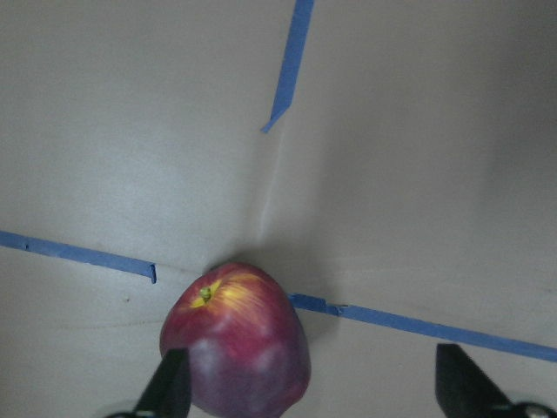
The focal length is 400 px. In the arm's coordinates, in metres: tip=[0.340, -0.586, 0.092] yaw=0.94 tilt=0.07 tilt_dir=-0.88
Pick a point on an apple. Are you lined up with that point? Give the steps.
Apple: pixel (235, 320)
Going straight down, the gripper lands at: (302, 274)
Offset right in the picture ~ -0.035 m
Offset up in the picture ~ -0.005 m
Picture right, in the arm's axes = (cos(yaw), sin(yaw)) = (cos(0.94), sin(0.94)) = (0.590, 0.808)
Picture up, in the arm's axes = (-sin(yaw), cos(yaw)) = (-0.808, 0.590)
Move = offset right * picture right + offset up * picture up = -0.035 * (0.590, 0.808) + (-0.005) * (-0.808, 0.590) = (-0.017, -0.031) m
Goal = tip + move = (0.340, -0.586) + (-0.017, -0.031) = (0.323, -0.617) m
Distance to move = sqrt((-0.017)**2 + (-0.031)**2) = 0.035 m
Lined up (within 0.02 m)? 0.035 >= 0.02, so no
